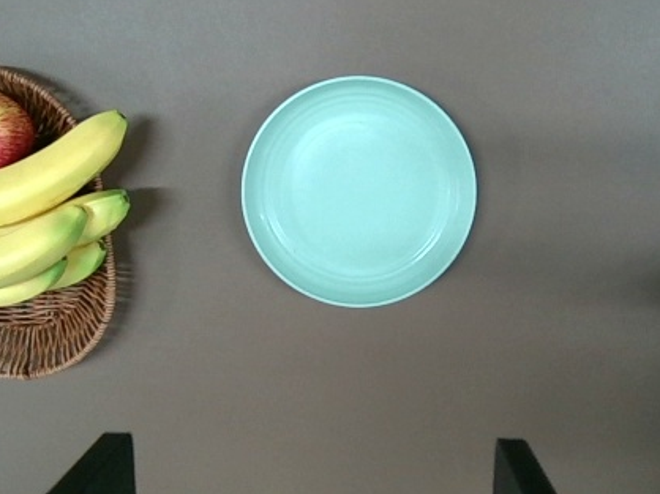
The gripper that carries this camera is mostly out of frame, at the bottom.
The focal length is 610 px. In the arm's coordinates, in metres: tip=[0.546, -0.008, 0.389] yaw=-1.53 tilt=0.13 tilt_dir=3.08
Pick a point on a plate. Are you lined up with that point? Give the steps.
Plate: pixel (357, 187)
Where the gripper would land: (347, 217)
Error right in the image: about 0.009 m
Error up in the image: about 0.027 m
Image right, in the arm's axes = (cos(yaw), sin(yaw)) = (cos(-1.53), sin(-1.53)) = (0.041, -0.999)
Image up, in the arm's axes = (-sin(yaw), cos(yaw)) = (0.999, 0.041)
Move = error right * image right + error up * image up = 0.009 * (0.041, -0.999) + 0.027 * (0.999, 0.041) = (0.027, -0.008) m
Goal = tip + move = (0.546, -0.008) + (0.027, -0.008) = (0.573, -0.016) m
Length of the move = sqrt(0.027^2 + (-0.008)^2) = 0.028 m
Lined up (within 0.02 m)? 0.028 >= 0.02, so no
